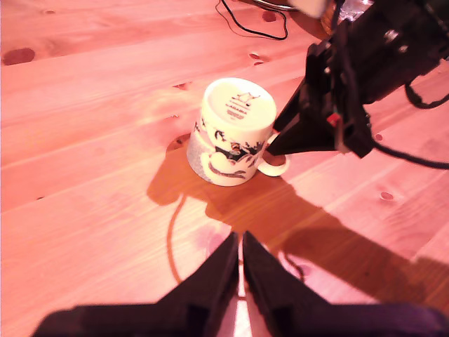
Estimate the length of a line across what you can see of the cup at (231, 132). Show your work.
Physical size: about 10.9 cm
Edges: (219, 79), (243, 182)
Size in the image = sqrt((243 - 219)^2 + (182 - 79)^2) = 106 px
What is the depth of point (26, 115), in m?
0.331
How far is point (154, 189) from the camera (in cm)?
31.6
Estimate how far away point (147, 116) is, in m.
0.370
